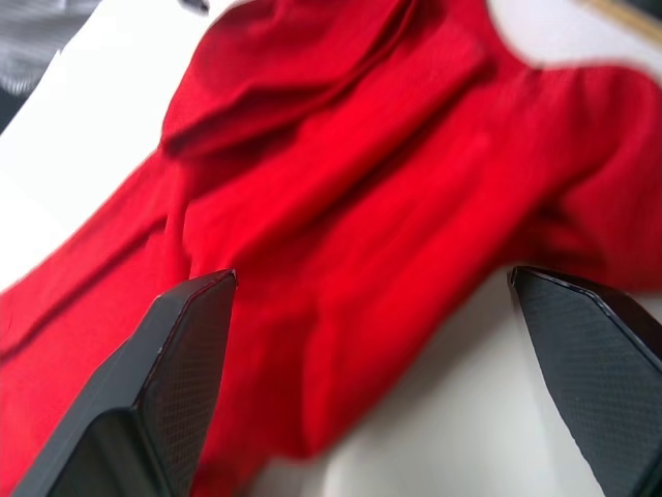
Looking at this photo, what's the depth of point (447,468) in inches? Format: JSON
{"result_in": 3.8}
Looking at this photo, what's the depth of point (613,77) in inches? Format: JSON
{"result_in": 3.3}
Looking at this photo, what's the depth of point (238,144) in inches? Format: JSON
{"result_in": 5.6}
